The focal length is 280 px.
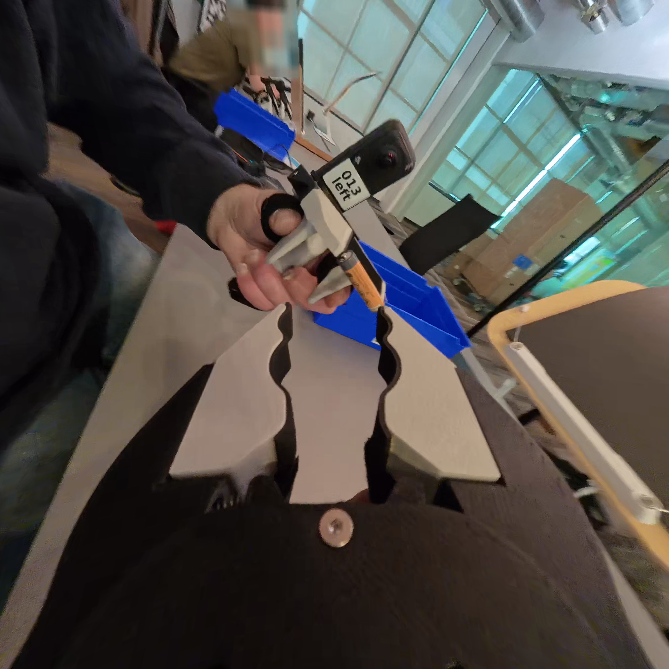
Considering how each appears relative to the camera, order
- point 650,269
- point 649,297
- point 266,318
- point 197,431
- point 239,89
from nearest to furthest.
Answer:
point 197,431 < point 266,318 < point 649,297 < point 239,89 < point 650,269

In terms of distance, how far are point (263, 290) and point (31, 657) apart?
217 millimetres

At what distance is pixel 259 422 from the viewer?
0.073 meters

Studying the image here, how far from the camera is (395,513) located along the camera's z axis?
0.052 metres

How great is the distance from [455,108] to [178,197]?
5.471m

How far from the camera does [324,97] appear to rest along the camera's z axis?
4.192m

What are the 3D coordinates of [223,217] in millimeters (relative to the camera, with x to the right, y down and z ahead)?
(-106, -113, 270)

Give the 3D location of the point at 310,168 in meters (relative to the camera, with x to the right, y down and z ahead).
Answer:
(-0.115, -0.815, 1.375)

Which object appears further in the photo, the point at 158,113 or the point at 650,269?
the point at 650,269

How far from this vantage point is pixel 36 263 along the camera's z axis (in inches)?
8.39

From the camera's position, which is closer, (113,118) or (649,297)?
(113,118)

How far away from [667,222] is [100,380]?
239.46 inches

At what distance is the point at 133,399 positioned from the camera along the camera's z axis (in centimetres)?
25.5

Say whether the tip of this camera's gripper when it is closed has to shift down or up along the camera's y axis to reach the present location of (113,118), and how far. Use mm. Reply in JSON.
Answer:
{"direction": "up", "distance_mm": 203}

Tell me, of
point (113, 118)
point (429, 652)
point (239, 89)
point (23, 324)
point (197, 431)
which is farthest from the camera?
point (239, 89)

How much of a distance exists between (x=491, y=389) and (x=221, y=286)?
66.0 centimetres

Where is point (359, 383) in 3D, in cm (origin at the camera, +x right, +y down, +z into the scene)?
(3.9, 7.7, 44.2)

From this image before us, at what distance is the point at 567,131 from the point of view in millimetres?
4599

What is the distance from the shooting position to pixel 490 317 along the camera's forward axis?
1.917 metres

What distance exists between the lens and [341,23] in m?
3.706

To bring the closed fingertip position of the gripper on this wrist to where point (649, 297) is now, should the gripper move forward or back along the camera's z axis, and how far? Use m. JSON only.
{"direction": "forward", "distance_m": 0.254}

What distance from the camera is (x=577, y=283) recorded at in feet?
14.246

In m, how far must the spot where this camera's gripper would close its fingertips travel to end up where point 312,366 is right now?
0.268

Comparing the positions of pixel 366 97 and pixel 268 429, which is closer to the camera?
pixel 268 429

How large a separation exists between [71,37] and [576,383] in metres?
0.624

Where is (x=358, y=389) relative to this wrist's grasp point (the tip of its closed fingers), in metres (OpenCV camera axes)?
(0.036, 0.099, 0.277)

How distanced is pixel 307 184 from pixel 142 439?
0.578 ft
